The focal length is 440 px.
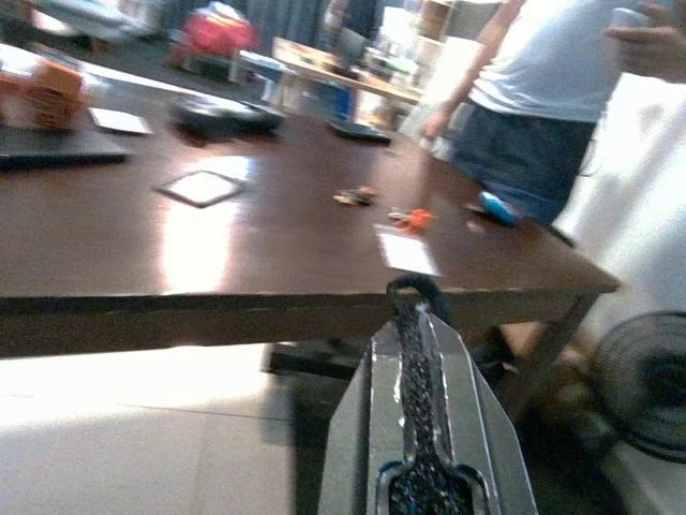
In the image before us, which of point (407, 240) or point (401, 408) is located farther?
point (407, 240)

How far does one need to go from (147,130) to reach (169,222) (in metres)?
0.278

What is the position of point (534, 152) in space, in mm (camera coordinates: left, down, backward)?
(-424, -235, -997)

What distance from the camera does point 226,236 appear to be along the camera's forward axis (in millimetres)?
457

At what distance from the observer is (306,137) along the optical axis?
910 mm

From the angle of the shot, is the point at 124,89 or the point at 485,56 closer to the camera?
the point at 124,89

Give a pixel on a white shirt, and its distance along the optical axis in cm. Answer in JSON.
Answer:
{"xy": [553, 53], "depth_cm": 93.6}

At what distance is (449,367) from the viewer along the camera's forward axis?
0.282ft

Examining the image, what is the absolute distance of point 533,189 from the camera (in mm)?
1008

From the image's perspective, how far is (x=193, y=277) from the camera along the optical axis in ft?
1.254

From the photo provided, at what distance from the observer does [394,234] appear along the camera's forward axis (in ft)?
1.941

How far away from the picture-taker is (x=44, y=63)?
47.8cm

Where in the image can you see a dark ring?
[412,288]

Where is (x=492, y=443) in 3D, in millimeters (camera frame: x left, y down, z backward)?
(-23, 30, -70)

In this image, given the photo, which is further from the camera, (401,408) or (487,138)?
(487,138)

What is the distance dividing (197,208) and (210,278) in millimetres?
134

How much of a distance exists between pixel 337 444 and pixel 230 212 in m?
0.456

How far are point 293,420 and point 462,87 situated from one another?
946mm

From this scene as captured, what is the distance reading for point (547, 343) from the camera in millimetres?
741
